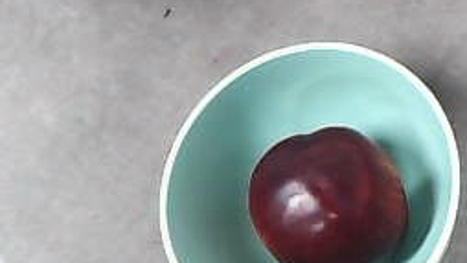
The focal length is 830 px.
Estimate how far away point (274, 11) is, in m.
0.407
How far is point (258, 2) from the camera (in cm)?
41.2
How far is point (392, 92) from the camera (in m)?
0.335
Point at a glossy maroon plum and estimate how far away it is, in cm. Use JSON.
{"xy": [326, 197], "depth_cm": 30.1}
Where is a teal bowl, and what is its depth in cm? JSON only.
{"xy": [298, 91], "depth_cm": 35.5}
